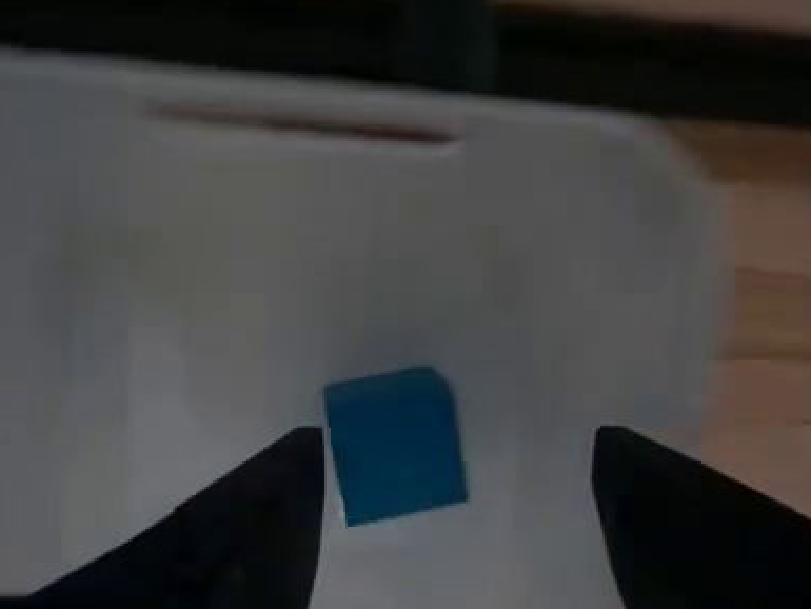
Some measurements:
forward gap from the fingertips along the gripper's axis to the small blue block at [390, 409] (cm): 5
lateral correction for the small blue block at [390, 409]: left
